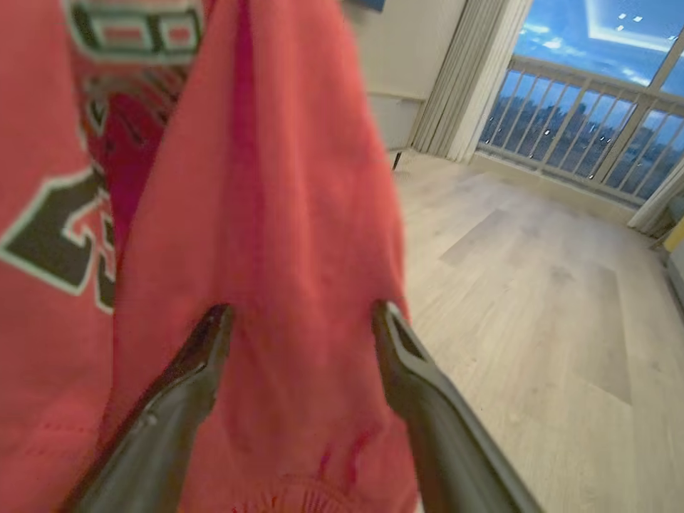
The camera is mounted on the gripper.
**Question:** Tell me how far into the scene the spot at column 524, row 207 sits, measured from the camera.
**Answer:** 285.3 cm

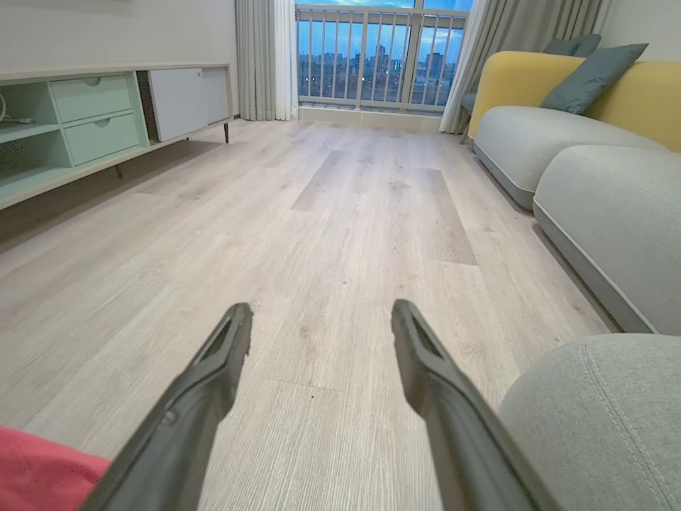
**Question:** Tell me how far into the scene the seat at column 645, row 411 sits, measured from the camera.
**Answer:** 30.3 cm

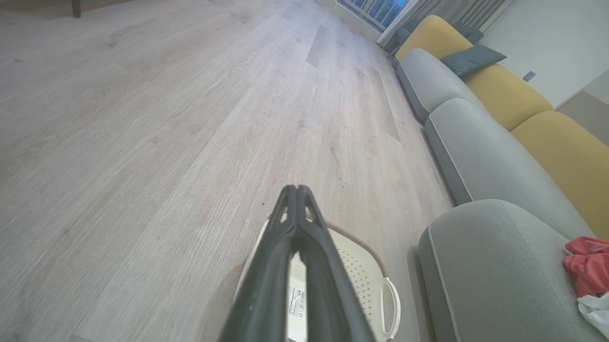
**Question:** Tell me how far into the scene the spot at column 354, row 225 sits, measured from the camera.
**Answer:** 79.4 cm

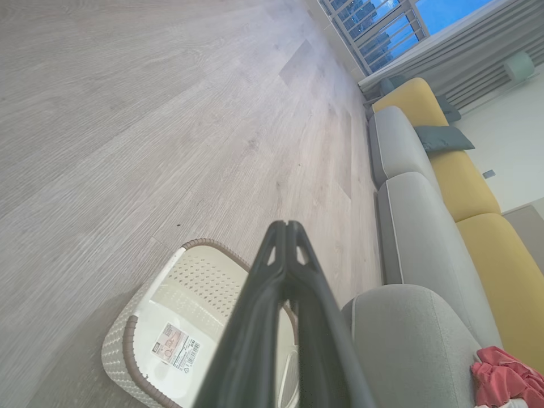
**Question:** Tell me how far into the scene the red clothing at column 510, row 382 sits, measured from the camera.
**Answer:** 51.9 cm

